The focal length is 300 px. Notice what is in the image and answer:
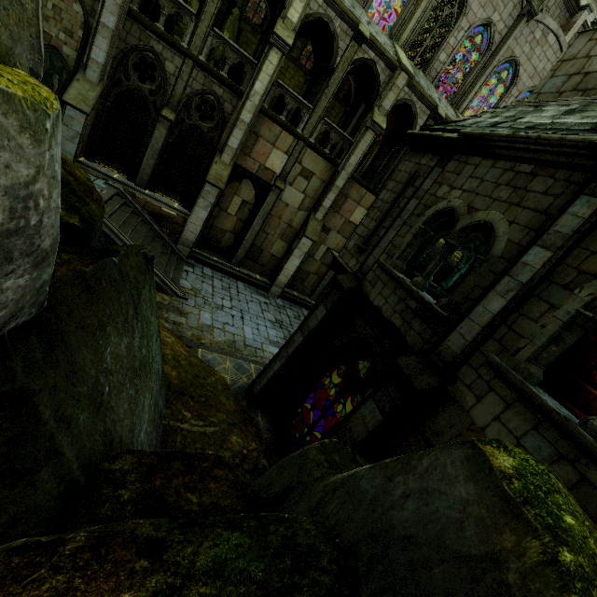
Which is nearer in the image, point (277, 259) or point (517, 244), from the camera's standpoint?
point (517, 244)

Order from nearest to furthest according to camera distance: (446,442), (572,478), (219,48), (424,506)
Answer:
(424,506)
(572,478)
(446,442)
(219,48)

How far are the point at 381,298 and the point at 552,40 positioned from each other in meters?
25.1

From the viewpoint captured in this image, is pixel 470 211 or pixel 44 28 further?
pixel 44 28

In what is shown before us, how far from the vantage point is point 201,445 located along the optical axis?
7.23 m

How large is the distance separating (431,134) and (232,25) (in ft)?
92.3

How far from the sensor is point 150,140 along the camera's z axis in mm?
14133

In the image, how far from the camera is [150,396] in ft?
15.4

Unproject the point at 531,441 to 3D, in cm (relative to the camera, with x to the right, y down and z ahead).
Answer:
(312, 192, 401)

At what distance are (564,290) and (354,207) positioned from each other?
15322mm

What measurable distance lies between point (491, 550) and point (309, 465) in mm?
1924

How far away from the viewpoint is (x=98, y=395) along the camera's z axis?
272 cm

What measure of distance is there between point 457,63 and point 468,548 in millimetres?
41489

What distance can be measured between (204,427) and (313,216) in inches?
526

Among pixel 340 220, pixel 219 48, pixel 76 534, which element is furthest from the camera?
pixel 219 48

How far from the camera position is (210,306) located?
46.2ft

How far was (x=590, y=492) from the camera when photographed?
341 centimetres

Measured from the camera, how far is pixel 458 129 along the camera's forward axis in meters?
7.53

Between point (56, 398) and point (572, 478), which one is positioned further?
point (572, 478)

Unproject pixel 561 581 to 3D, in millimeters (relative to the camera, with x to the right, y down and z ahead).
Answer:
(1008, 1086, 1146)

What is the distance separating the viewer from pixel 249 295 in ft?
57.4

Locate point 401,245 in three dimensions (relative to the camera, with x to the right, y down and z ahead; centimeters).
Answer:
(260, -133, 754)

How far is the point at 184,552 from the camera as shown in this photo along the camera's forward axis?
4.94 ft
